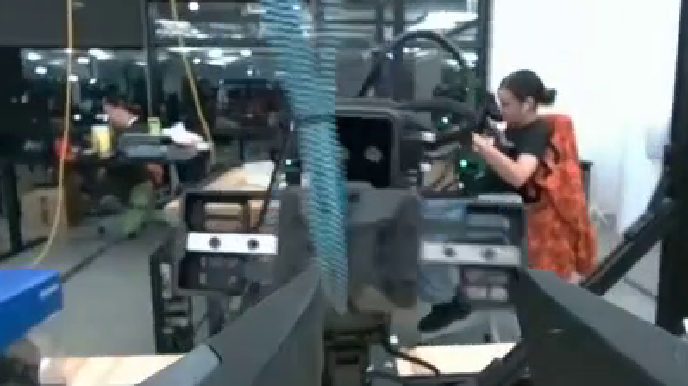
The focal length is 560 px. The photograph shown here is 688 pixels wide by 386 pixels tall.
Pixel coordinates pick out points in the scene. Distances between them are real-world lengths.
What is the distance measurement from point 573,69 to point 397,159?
3.904m

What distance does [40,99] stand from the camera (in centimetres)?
378.3

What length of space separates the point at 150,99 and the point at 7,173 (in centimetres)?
104.9

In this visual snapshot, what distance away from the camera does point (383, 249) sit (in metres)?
0.219

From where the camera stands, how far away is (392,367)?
653 mm

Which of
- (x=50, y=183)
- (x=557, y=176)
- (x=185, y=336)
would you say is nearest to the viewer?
(x=557, y=176)

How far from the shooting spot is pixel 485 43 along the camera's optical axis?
14.017ft

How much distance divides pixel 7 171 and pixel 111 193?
0.685 meters

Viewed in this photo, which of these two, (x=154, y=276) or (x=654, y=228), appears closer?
(x=654, y=228)

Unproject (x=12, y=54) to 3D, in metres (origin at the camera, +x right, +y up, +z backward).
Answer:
(-2.235, 0.938, -3.853)

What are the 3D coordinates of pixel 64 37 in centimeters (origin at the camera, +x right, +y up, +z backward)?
(-191.1, 107.0, -389.8)

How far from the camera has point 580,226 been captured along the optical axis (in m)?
2.270

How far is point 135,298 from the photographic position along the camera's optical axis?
3094 mm

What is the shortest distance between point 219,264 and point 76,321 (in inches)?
113.69

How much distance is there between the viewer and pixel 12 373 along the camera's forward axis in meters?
0.478

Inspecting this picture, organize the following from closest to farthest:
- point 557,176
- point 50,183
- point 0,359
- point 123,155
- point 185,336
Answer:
point 0,359
point 557,176
point 185,336
point 123,155
point 50,183

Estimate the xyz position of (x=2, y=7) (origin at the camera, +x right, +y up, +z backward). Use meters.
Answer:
(-2.295, 1.248, -3.839)

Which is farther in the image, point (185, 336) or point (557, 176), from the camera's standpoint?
point (185, 336)

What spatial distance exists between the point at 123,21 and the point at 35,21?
1.845 ft

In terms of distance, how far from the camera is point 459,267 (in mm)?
289

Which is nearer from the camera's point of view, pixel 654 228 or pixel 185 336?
pixel 654 228

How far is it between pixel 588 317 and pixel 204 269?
234mm

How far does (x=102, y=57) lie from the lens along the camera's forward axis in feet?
12.964
